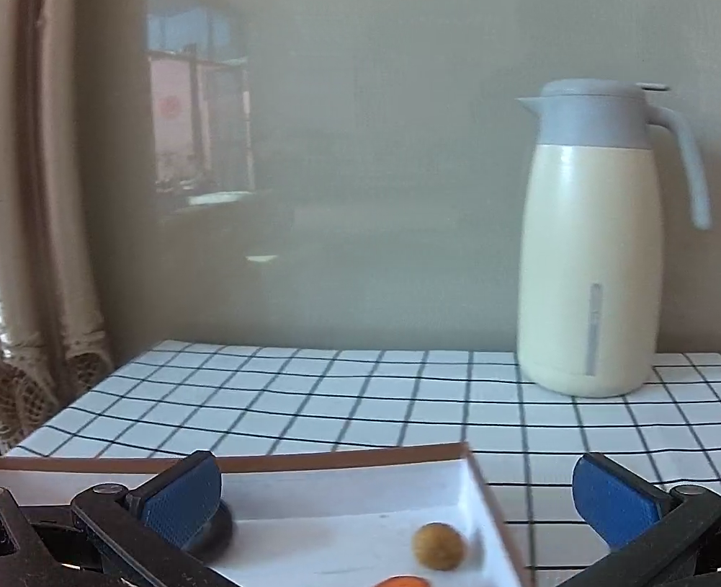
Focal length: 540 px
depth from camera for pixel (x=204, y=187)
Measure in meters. roughly 0.621 m
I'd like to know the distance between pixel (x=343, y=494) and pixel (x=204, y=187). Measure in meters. roughly 0.436 m
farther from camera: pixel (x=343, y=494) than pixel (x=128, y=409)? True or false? false
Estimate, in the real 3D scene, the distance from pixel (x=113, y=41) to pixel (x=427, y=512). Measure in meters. roughly 0.666 m
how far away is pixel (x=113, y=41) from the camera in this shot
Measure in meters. roughly 0.604 m
